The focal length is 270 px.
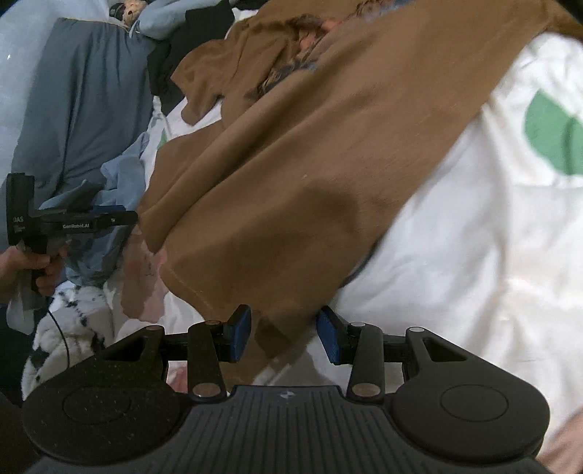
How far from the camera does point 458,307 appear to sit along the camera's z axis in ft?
0.386

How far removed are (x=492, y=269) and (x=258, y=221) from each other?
135mm

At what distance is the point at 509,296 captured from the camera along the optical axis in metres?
0.101

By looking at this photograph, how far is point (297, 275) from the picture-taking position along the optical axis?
0.159 metres

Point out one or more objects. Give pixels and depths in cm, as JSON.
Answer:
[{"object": "black-and-white spotted cloth", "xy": [69, 327], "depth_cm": 35.7}]

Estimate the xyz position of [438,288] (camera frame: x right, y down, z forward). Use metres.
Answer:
(0.080, 0.022, 0.128)

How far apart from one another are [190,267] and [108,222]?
0.233 m

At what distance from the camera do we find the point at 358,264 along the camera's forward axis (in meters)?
0.159

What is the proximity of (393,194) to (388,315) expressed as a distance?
0.070 m

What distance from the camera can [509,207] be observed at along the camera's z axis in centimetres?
10.8

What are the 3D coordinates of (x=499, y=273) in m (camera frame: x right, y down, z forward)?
(0.107, 0.014, 0.107)

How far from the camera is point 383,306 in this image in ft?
0.475

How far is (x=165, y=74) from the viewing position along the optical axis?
0.430m

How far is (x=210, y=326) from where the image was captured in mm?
92

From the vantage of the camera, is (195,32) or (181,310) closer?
(181,310)

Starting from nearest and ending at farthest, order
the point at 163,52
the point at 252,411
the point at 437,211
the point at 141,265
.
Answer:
the point at 252,411, the point at 437,211, the point at 141,265, the point at 163,52

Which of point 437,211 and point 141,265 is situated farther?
point 141,265

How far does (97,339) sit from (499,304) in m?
0.538
